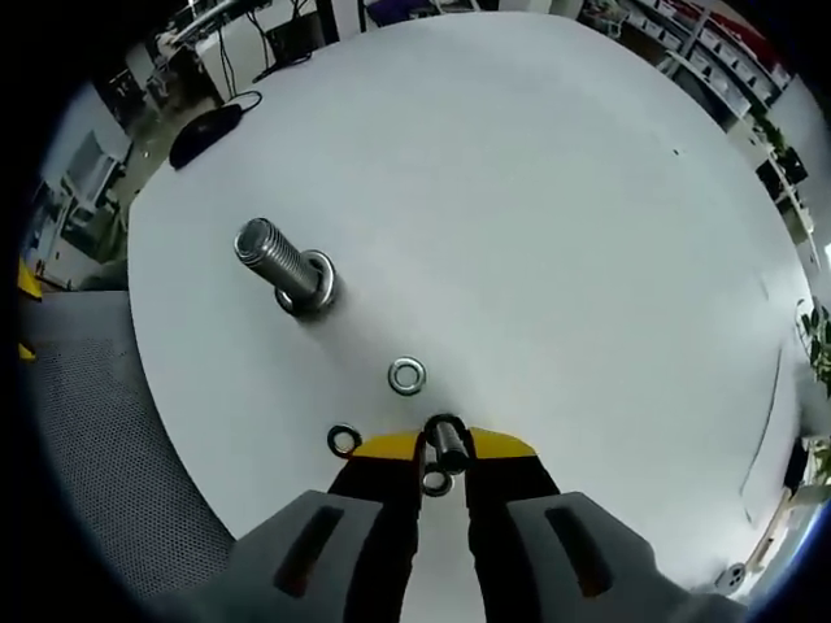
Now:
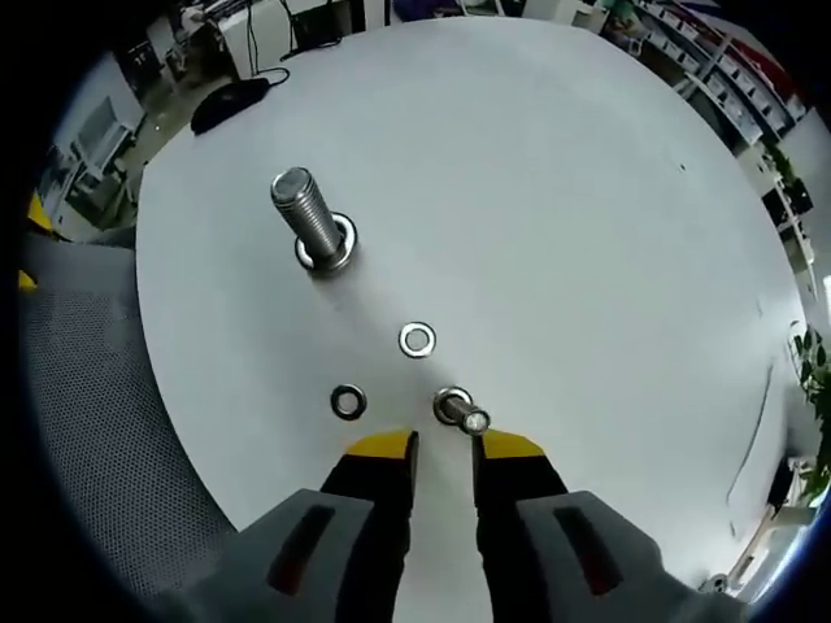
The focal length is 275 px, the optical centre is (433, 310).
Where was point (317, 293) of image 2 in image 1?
[303, 336]
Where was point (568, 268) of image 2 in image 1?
[562, 282]
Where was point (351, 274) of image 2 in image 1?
[335, 312]
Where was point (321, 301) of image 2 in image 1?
[307, 343]
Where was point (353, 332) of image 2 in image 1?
[343, 372]
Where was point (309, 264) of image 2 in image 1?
[290, 307]
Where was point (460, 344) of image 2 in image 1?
[451, 376]
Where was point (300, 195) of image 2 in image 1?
[265, 247]
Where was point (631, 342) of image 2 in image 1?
[633, 352]
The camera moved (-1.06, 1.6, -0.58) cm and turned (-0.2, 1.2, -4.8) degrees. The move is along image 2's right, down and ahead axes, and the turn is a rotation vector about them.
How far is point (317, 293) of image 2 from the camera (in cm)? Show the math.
In image 1: (303, 336)
Lens distortion: too large to triangulate
Depth by eye ≈ 14.6 cm
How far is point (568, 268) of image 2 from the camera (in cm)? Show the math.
In image 1: (562, 282)
Lens distortion: too large to triangulate
Depth by eye ≈ 15.9 cm
